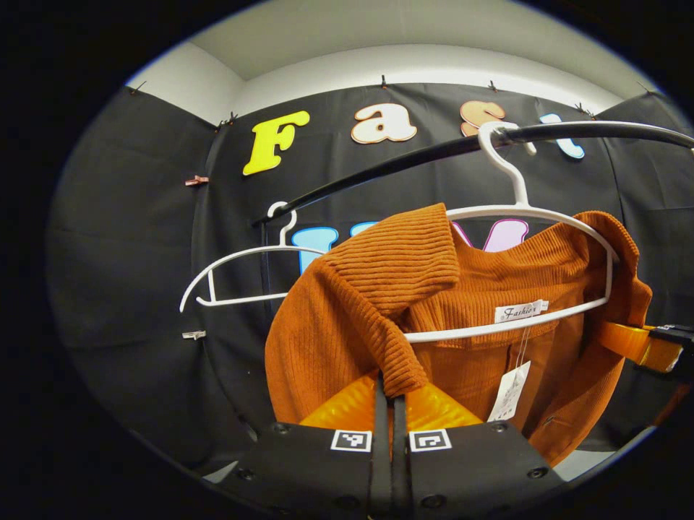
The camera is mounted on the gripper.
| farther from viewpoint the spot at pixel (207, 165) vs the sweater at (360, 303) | The spot at pixel (207, 165) |
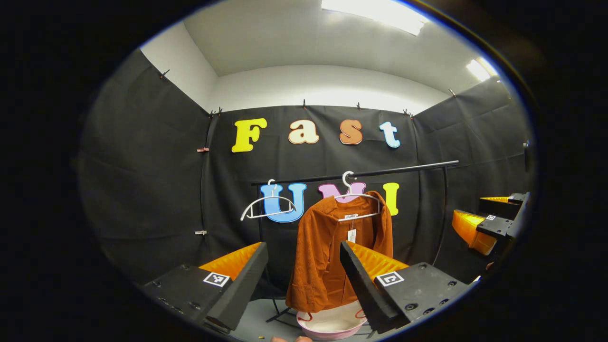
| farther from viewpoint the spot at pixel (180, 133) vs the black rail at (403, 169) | The spot at pixel (180, 133) |
